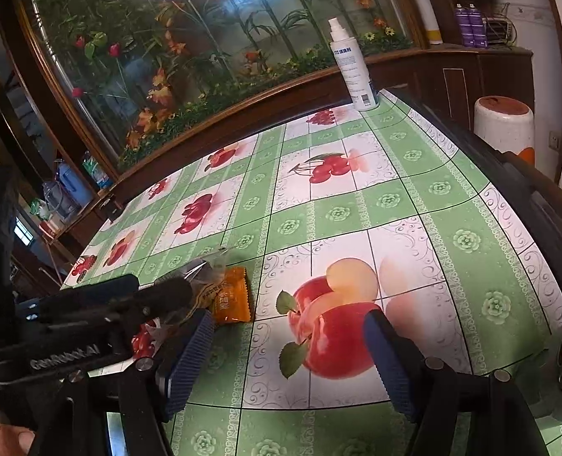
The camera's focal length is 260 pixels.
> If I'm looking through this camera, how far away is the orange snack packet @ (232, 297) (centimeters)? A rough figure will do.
around 20cm
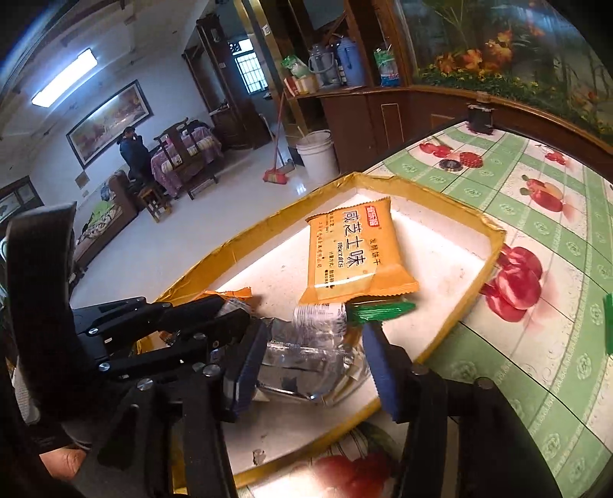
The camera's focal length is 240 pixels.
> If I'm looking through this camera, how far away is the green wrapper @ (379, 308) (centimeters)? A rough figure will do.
around 16cm
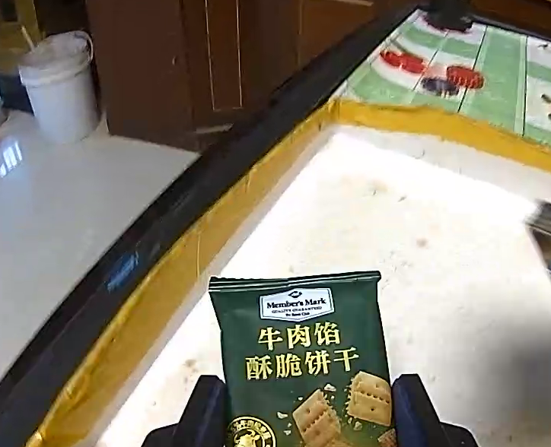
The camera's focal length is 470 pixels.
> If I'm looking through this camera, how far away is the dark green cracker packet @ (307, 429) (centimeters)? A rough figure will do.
around 11cm
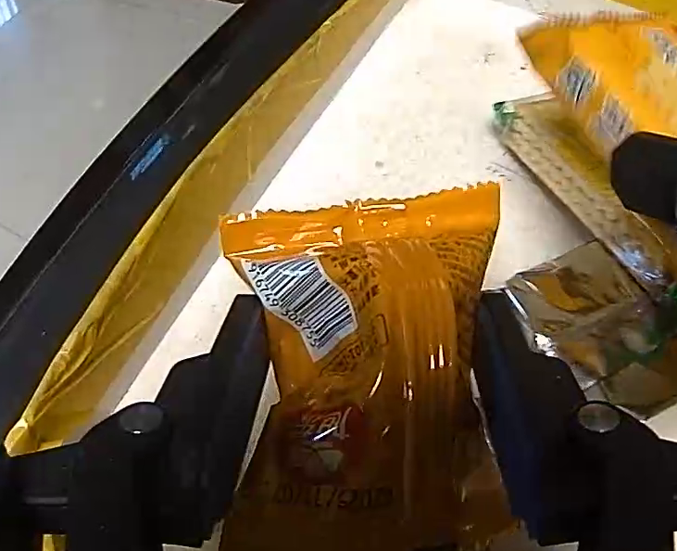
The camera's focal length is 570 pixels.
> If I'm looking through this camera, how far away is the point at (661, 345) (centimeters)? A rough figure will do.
around 14cm
